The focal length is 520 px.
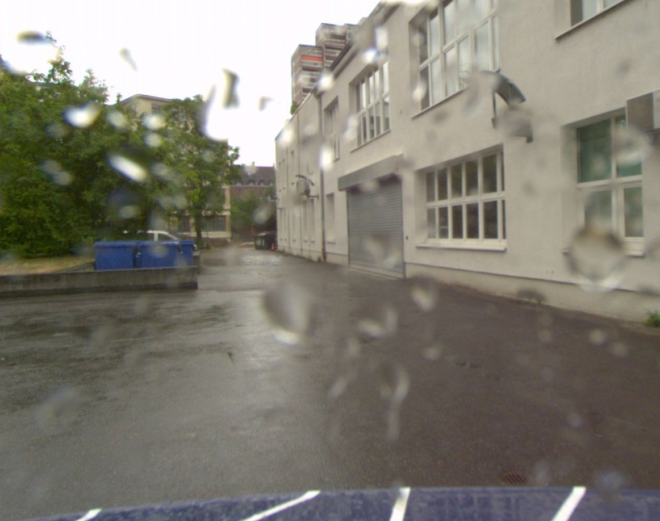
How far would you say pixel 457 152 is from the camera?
11767 millimetres

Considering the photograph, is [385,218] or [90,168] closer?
[385,218]

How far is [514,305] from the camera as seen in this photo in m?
9.86

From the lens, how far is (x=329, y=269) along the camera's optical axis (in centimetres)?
2191

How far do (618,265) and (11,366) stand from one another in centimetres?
849

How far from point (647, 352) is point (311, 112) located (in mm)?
24210

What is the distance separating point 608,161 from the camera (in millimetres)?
7886

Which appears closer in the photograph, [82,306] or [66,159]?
[82,306]

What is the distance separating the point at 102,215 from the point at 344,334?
17366mm

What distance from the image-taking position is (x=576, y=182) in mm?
8206

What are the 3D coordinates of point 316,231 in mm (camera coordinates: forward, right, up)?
(28776, -529, 1624)

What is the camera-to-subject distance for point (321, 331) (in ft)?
28.6

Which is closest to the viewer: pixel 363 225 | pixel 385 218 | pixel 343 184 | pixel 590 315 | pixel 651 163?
pixel 651 163

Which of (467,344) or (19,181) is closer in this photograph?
(467,344)

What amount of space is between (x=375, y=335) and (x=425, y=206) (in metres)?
7.30

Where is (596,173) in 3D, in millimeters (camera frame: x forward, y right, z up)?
(8142, 4546, 1465)

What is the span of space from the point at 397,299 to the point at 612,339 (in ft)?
17.3

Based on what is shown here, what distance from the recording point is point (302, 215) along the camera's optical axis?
3131 cm

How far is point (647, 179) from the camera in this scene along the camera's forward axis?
6390mm

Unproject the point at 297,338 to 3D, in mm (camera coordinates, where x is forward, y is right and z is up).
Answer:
(8251, -422, -1195)

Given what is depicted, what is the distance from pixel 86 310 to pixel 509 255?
9.28 m

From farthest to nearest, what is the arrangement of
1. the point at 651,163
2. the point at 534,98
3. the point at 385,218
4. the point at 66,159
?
the point at 66,159 → the point at 385,218 → the point at 534,98 → the point at 651,163

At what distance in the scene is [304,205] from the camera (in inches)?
1215
